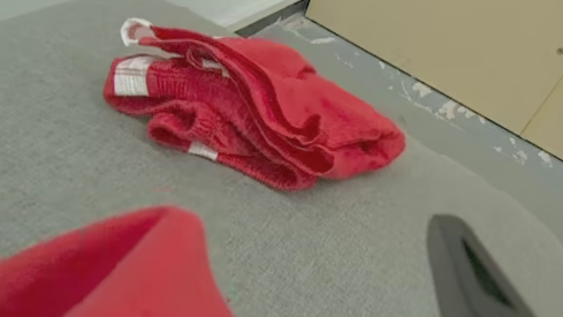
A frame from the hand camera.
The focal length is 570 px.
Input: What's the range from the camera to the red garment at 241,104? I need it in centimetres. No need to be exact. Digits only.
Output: 35
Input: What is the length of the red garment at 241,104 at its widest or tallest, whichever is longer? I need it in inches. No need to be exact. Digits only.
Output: 8
